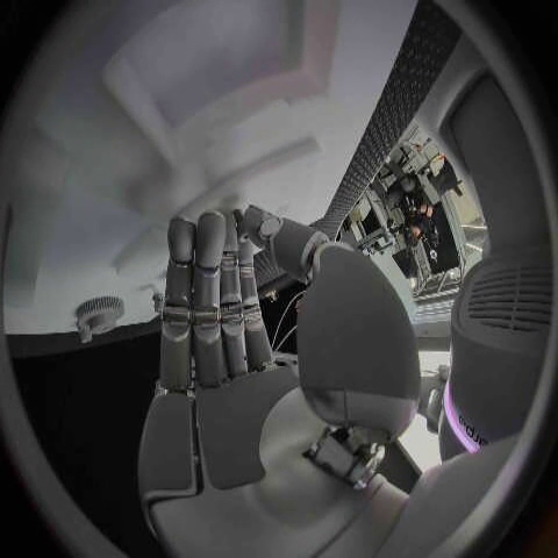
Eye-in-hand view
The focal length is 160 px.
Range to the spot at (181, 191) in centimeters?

I'd say 7.8 cm.

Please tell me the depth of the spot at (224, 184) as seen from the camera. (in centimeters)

Somewhere near 9.2 cm.

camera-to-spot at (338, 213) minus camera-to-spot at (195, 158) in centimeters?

The spot at (338, 213) is farther by 22.0 cm.

